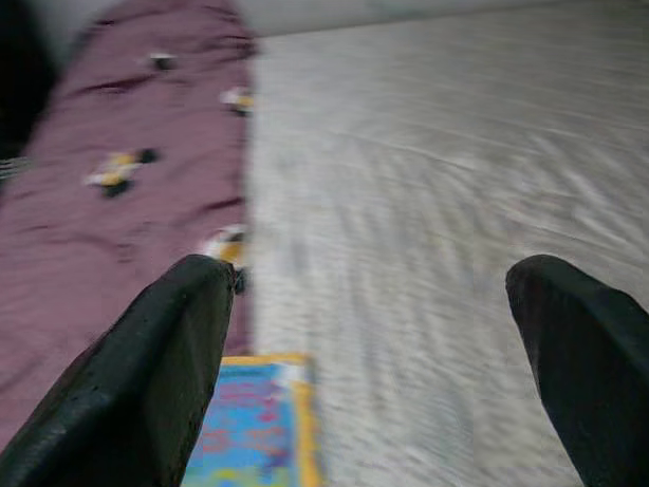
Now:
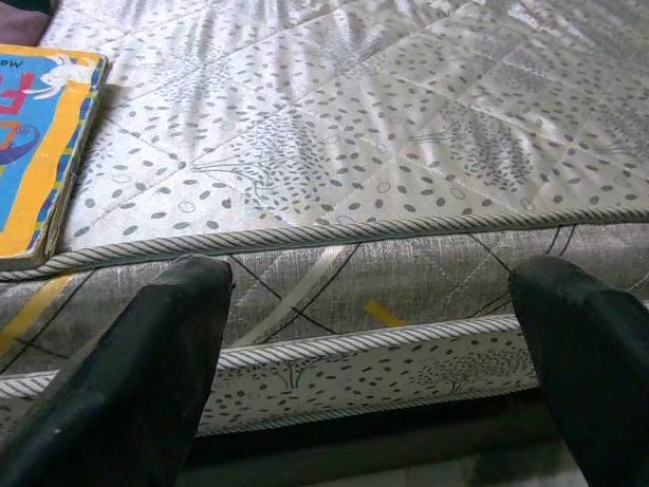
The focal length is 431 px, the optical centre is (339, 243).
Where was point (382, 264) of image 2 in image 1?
out of view
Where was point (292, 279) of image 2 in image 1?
out of view
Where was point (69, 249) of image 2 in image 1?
out of view
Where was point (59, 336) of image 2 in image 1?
out of view
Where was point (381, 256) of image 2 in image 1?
out of view
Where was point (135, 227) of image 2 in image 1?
out of view
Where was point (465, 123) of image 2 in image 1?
hidden
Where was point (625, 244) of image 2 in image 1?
out of view
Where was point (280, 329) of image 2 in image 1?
out of view
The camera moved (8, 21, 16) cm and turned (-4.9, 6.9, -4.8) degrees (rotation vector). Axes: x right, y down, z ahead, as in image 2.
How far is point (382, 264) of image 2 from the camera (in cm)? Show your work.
Same point in image 1: out of view, so can't triangulate
Depth by eye ≈ 25.2 cm
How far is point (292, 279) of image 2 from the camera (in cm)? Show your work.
Same point in image 1: out of view, so can't triangulate
Depth by eye ≈ 24.4 cm
